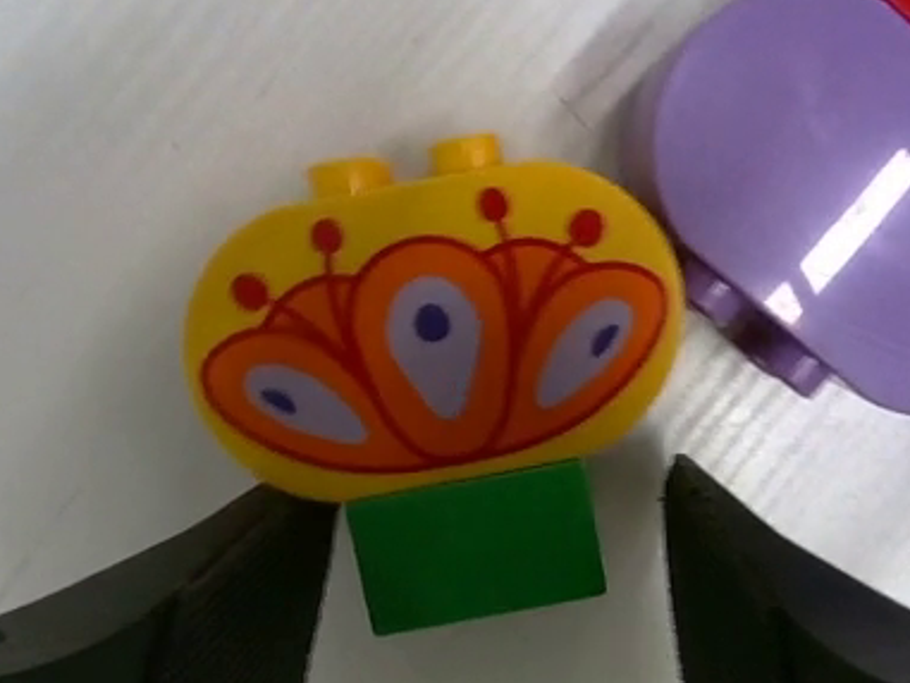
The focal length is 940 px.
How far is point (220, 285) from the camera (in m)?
0.114
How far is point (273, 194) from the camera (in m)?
0.145
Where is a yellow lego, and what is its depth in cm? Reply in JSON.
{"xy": [471, 321], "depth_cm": 11.4}
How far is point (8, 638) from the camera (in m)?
0.078
